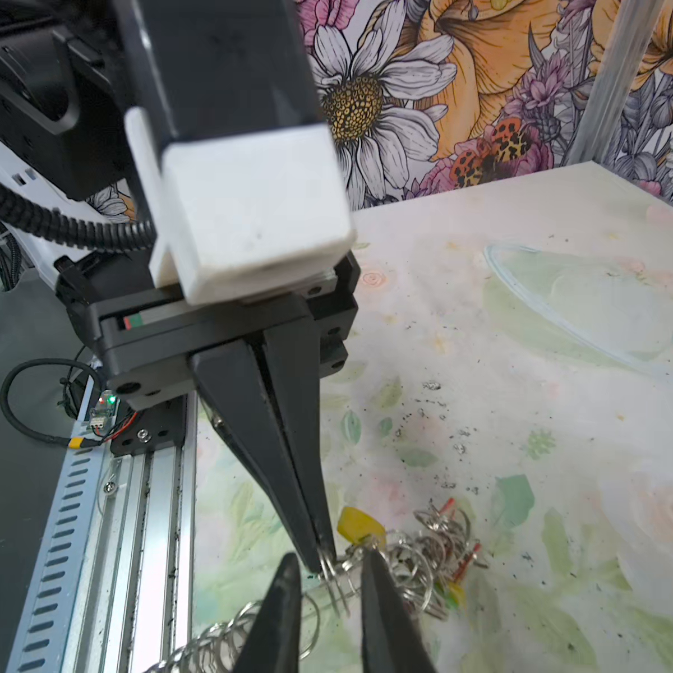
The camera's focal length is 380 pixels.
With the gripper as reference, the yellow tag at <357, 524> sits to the right.
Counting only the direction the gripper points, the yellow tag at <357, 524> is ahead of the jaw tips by 15.1 cm.
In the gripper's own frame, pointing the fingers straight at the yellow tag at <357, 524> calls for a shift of 2.5 cm right and 16.1 cm down.
